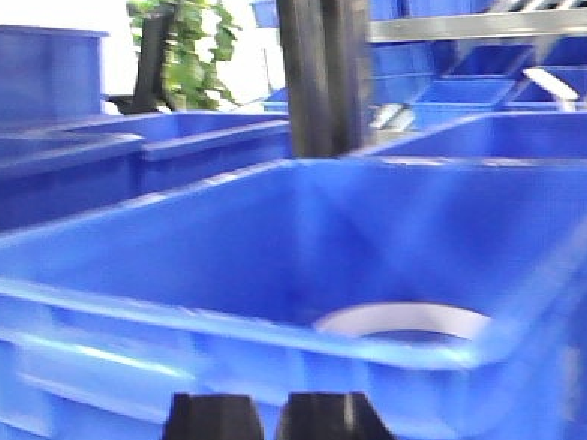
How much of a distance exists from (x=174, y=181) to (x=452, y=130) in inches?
14.52

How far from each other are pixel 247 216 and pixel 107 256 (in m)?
0.178

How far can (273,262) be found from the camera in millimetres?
711

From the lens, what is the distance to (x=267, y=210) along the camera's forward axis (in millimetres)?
696

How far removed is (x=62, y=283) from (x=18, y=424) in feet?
0.425

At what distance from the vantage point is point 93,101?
52.69 inches

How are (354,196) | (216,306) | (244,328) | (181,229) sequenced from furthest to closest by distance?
1. (354,196)
2. (216,306)
3. (181,229)
4. (244,328)

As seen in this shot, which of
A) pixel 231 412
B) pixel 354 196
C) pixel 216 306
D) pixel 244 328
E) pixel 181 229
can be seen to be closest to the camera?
pixel 231 412

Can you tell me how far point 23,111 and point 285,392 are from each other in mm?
1061

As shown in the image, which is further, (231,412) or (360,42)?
(360,42)

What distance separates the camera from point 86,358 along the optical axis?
0.324m

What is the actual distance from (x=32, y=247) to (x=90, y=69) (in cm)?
92.5

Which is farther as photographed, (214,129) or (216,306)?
(214,129)

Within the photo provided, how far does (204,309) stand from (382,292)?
0.609ft

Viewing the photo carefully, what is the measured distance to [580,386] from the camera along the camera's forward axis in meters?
0.433

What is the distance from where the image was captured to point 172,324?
0.301 meters

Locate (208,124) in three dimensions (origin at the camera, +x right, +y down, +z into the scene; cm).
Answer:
(-14.9, -16.6, 129.9)

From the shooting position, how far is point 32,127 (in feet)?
4.052

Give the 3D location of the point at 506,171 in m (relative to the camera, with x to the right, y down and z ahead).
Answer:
(0.179, -0.041, 0.636)

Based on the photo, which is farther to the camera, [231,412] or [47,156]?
[47,156]

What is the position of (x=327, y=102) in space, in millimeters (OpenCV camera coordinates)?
(43, -152, 967)

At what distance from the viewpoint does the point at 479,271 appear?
655 mm

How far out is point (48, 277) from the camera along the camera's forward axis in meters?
0.475
